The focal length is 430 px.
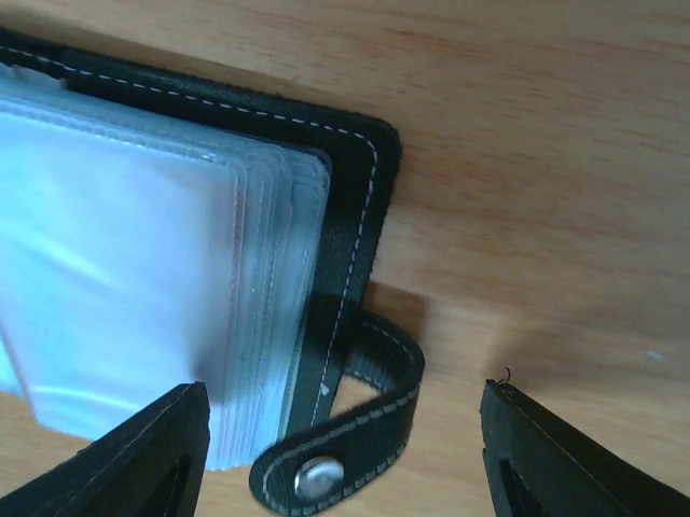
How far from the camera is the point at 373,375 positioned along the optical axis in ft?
0.32

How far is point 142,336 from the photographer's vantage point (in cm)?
9.2

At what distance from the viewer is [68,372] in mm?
104

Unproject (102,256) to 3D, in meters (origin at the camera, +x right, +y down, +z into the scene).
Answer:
(-0.046, 0.000, 0.081)

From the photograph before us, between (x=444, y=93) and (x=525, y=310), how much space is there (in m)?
0.05

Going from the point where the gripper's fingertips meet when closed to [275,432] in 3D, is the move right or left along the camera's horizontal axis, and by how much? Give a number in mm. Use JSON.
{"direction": "left", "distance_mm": 18}

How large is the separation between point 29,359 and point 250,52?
0.09 metres

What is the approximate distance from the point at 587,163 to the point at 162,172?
0.07m

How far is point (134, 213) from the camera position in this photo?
0.243ft

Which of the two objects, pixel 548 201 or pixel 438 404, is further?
pixel 438 404

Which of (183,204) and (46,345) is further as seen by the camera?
(46,345)

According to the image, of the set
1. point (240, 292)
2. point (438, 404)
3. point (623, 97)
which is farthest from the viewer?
point (438, 404)

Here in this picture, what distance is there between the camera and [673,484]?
0.11 meters

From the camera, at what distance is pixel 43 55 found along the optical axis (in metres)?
0.07

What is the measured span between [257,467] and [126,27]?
79 mm

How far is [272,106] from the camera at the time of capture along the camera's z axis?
0.07 metres

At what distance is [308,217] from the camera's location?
0.08m

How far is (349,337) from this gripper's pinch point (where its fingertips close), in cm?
1.6

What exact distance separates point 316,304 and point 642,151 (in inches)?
2.45

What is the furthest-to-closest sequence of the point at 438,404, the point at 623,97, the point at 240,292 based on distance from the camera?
the point at 438,404
the point at 240,292
the point at 623,97

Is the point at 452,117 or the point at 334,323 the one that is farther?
the point at 334,323

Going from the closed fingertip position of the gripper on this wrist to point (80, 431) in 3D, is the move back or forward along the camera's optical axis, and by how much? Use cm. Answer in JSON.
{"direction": "forward", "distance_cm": 2.0}

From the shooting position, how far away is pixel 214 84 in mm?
69

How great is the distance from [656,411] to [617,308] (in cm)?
3.4

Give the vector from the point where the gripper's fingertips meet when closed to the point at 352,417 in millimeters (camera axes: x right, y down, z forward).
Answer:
(1, -3, -15)

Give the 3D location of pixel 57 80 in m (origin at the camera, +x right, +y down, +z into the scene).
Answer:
(-0.047, -0.029, 0.070)

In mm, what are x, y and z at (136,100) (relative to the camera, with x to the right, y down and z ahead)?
(-34, -26, 71)
